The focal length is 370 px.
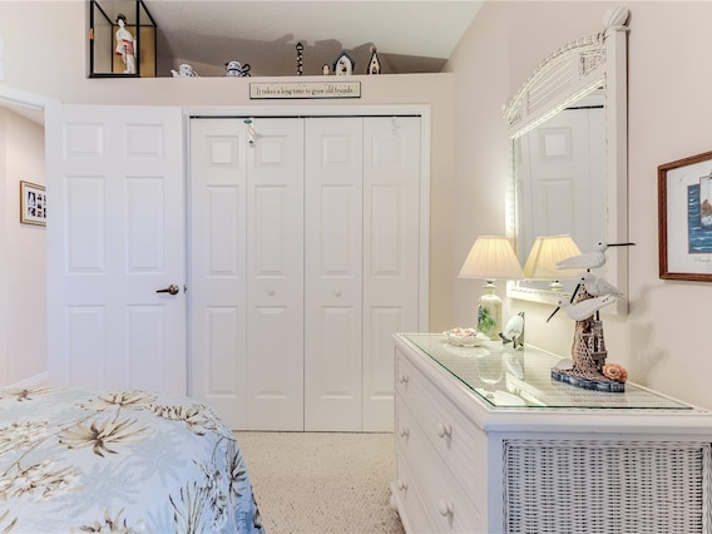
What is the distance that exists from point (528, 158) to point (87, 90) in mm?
2730

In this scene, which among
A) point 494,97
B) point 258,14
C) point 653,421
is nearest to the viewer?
point 653,421

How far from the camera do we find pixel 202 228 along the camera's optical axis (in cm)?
252

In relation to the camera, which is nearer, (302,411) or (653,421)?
(653,421)

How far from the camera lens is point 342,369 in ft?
8.43

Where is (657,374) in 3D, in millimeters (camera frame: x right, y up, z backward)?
(785, -279, -980)

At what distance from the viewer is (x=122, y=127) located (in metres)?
2.36

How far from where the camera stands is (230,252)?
99.8 inches

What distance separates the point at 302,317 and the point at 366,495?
114cm

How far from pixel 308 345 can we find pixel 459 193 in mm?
1433

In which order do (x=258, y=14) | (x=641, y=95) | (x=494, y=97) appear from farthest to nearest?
(x=258, y=14), (x=494, y=97), (x=641, y=95)

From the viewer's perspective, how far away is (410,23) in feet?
7.60

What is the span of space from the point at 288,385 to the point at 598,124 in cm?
224

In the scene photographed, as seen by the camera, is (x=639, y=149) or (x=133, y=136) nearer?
(x=639, y=149)

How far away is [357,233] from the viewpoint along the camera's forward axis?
255 cm

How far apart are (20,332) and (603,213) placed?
427 cm

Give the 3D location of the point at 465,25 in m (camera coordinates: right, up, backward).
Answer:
(0.66, 1.46, -2.27)

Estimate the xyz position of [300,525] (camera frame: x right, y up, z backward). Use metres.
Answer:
(-0.25, -1.15, -1.64)

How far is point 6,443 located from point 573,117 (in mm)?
1861

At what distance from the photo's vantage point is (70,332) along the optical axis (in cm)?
234

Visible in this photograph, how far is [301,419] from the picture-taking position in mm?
2555

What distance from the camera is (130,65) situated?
248 centimetres

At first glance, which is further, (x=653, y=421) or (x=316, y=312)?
(x=316, y=312)
